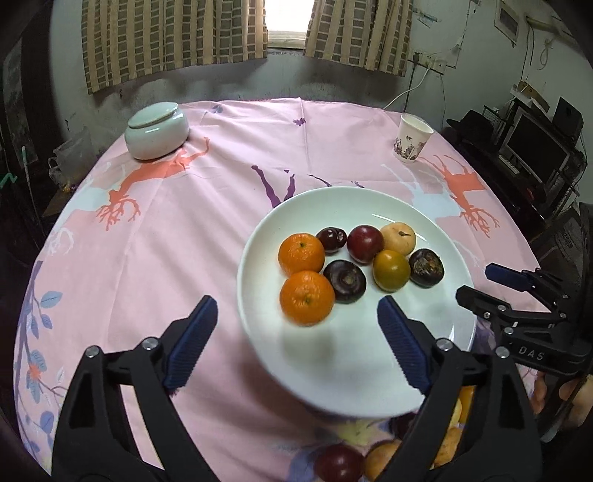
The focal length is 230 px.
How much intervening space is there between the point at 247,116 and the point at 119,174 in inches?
12.05

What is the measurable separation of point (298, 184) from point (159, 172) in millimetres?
240

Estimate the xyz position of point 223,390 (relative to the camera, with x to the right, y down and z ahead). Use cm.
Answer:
(-6.2, 13.1, 15.3)

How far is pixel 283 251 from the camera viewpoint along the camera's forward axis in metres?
0.211

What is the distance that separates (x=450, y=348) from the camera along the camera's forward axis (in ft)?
0.210

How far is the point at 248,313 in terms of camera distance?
17.5cm

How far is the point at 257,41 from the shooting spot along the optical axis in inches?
26.59

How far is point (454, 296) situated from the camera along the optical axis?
0.693 feet

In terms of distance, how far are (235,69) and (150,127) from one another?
735 mm

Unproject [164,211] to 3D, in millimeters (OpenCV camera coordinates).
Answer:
(-182, -33, 275)

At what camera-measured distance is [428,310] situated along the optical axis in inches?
8.27

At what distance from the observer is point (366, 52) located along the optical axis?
65.1cm

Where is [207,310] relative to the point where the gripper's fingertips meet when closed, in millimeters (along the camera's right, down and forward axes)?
(-43, 1, -30)

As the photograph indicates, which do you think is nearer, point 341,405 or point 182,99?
point 341,405

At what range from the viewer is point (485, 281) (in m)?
0.239

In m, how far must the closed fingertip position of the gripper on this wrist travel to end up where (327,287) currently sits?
0.059

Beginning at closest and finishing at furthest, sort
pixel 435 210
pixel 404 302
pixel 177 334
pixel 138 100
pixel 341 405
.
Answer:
pixel 177 334, pixel 341 405, pixel 404 302, pixel 435 210, pixel 138 100

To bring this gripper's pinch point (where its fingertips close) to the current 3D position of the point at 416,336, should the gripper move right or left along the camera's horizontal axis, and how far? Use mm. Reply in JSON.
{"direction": "right", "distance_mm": 48}

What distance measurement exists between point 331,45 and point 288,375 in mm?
1037

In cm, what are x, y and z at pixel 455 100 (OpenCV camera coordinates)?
(92.4, -78.9, 91.3)

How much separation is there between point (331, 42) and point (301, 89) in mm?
290

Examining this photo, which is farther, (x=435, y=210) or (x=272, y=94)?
(x=272, y=94)

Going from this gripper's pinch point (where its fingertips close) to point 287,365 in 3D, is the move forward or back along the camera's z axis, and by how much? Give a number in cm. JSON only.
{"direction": "forward", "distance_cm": 3.0}

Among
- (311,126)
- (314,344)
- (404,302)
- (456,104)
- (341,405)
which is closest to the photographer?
(341,405)

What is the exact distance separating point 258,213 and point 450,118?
1.388 meters

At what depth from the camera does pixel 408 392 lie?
0.145 metres
